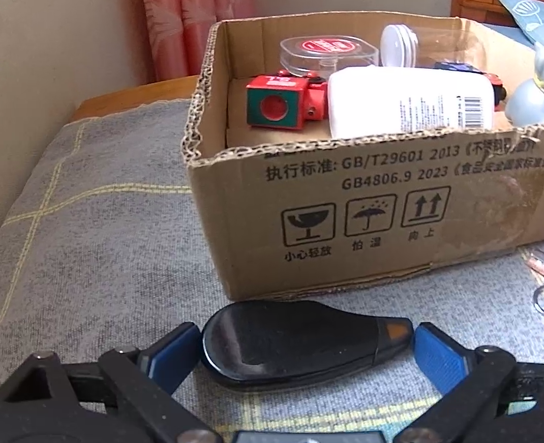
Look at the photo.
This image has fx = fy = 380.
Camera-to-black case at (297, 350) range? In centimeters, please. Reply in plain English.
Approximately 13.2cm.
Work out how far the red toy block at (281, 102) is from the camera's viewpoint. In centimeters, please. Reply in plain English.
The depth is 22.9cm.
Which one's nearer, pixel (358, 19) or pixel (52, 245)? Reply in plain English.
The closer one is pixel (52, 245).
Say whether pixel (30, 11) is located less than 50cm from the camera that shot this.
yes
